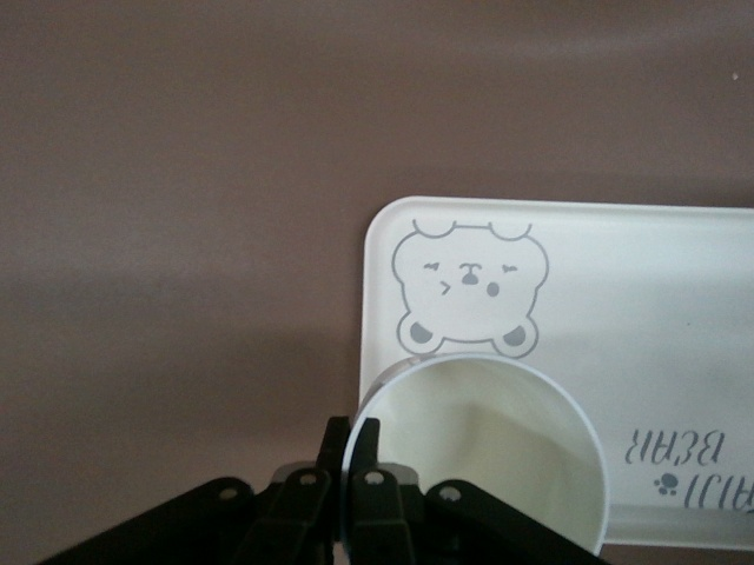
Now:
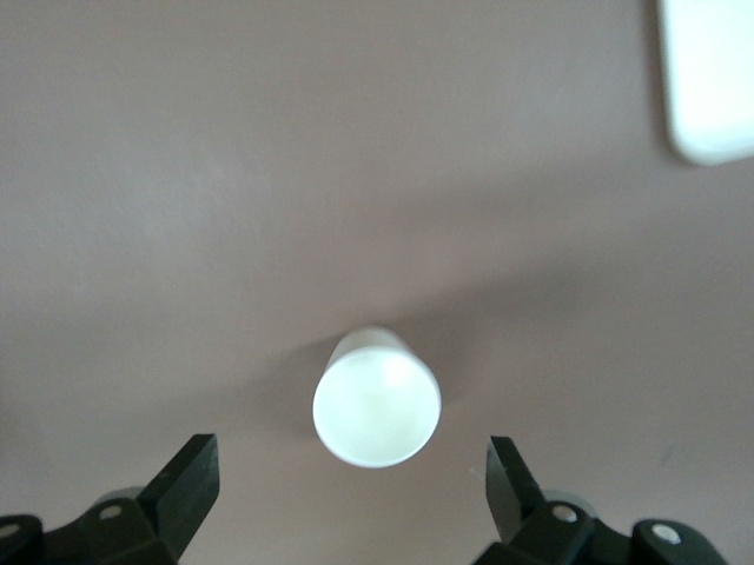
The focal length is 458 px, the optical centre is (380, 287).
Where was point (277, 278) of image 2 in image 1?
out of view
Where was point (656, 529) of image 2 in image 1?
on the gripper
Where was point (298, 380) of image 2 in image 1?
out of view
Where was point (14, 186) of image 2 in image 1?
out of view
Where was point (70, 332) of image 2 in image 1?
out of view
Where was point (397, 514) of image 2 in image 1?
out of view
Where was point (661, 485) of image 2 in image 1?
out of view
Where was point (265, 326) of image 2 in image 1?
out of view
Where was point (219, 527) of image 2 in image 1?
out of view
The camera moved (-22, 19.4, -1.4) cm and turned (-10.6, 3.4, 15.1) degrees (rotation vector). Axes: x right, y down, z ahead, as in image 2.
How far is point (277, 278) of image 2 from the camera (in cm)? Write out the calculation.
Same point in image 1: out of view, so can't triangulate
Depth ≈ 33.8 cm
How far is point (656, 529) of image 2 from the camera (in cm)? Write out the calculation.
Same point in image 1: it moves with the camera, so can't triangulate
Depth ≈ 9.6 cm
